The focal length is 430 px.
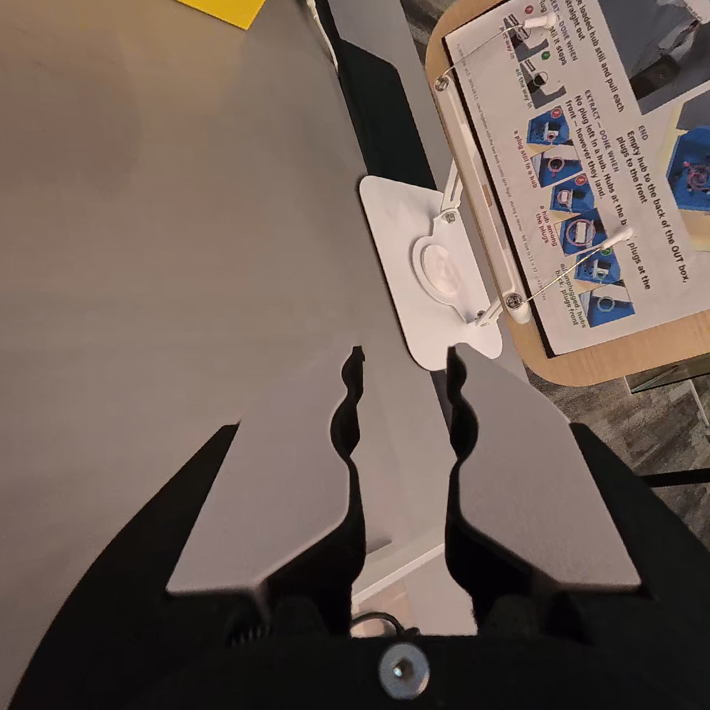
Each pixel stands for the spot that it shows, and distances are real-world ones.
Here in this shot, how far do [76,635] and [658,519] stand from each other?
89 millimetres

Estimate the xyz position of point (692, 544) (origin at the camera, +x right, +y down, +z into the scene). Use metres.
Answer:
(0.054, 0.031, 0.061)

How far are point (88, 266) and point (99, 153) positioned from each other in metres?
0.087

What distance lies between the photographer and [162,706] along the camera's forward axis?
49 millimetres

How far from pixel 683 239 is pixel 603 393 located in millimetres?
2276

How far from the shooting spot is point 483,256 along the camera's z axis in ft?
1.864

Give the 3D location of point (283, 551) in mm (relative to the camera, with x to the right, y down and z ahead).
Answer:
(-11, 32, 69)

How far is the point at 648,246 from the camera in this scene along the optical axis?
0.278 metres

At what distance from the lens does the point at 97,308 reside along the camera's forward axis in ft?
0.958

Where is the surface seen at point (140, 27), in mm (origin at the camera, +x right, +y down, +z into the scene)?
(-166, -260, 380)

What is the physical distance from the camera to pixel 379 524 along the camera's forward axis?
1.141ft

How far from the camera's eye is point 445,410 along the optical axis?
1.427 feet

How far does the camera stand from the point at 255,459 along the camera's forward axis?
0.087 m

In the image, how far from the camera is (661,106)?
27.7 cm

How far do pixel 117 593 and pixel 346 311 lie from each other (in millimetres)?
347

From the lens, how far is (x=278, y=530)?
0.072 m
